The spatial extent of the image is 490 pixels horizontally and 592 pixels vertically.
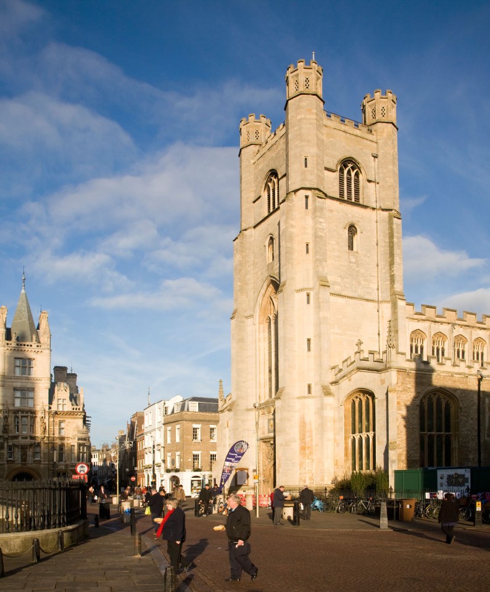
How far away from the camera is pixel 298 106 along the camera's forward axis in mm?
45250

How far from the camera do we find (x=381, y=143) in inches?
1929

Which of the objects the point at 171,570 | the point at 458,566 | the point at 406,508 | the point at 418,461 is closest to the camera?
the point at 171,570

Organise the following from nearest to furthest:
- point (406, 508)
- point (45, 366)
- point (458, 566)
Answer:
point (458, 566) → point (406, 508) → point (45, 366)

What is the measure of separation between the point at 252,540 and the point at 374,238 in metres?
30.2

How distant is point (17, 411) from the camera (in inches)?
2477

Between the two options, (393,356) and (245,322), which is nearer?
(393,356)

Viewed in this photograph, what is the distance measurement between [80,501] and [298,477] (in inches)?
773

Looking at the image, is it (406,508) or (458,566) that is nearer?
(458,566)

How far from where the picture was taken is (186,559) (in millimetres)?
16094

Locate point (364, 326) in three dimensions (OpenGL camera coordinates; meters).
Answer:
(7.84, -2.01, -44.59)

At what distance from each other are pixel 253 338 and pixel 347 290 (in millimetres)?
7952

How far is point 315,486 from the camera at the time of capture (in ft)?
129

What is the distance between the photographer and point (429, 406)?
3659 centimetres

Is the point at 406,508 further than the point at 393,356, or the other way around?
the point at 393,356

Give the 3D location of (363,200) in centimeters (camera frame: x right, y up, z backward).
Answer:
(832, 668, -4753)

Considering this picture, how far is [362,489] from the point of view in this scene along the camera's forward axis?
1329 inches

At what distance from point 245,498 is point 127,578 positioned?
2275 centimetres

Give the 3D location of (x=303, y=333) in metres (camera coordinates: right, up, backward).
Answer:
(3.66, -2.36, -42.12)

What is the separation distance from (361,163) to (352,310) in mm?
10983

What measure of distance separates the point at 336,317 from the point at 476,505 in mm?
21119

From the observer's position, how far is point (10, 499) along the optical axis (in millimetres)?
17266

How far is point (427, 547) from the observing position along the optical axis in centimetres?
1786
